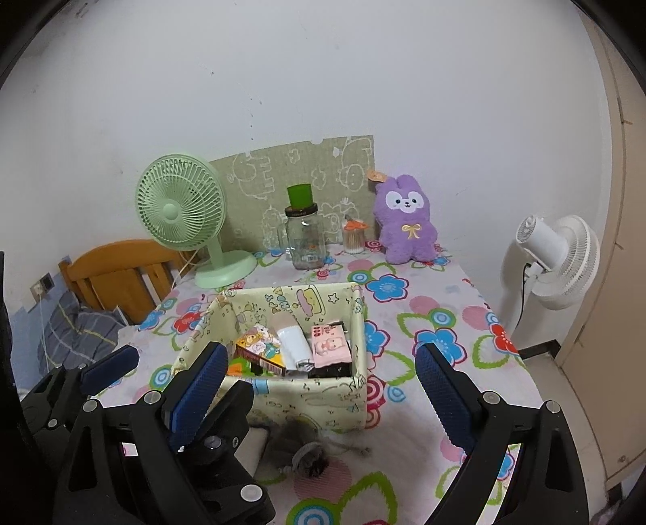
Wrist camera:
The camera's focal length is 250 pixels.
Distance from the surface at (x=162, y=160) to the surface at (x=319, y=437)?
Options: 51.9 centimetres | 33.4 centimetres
51.9 centimetres
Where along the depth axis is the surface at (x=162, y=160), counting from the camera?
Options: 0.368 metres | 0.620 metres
0.368 metres
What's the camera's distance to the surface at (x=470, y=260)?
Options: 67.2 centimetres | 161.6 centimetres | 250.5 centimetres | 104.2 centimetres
67.2 centimetres
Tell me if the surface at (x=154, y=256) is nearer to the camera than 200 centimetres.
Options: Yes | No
Yes
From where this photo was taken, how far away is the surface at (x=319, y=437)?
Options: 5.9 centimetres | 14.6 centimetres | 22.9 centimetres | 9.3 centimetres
22.9 centimetres
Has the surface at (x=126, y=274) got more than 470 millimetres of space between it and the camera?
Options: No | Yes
Yes
